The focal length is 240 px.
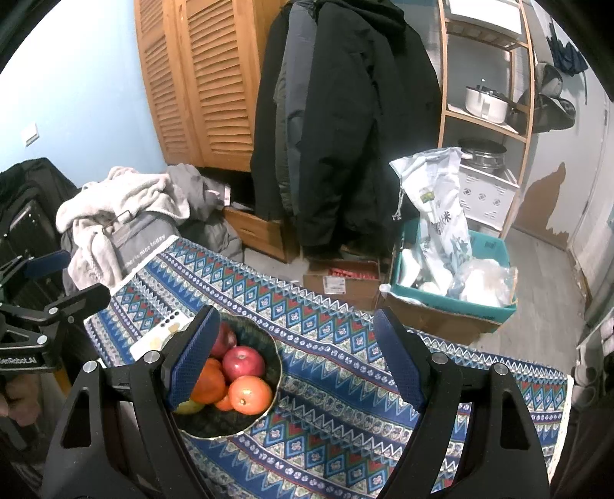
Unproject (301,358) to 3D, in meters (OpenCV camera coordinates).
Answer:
(0.007, 0.189, 0.377)

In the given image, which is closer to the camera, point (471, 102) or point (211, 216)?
point (471, 102)

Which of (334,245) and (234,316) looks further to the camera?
(334,245)

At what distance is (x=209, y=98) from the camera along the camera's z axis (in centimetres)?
68.5

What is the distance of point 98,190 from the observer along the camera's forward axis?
1.783ft

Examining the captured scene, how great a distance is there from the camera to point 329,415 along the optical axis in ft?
0.956

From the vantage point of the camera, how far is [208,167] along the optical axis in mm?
1028

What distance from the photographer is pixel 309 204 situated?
0.595 metres

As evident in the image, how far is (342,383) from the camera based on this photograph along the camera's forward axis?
32.8cm

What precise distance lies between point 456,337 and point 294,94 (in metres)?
0.756

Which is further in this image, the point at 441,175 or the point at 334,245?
the point at 334,245

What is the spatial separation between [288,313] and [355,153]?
1.244 feet

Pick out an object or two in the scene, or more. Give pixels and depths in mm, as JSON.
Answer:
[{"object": "red apple", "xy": [244, 363], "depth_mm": 331}, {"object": "bowl", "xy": [230, 422], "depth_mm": 299}]

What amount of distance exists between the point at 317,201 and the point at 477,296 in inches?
18.56

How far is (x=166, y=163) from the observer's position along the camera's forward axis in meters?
1.106

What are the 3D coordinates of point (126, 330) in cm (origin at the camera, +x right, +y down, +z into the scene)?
(-40.7, 19.6, 43.4)

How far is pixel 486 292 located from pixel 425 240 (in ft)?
0.695

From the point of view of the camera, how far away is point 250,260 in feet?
3.625
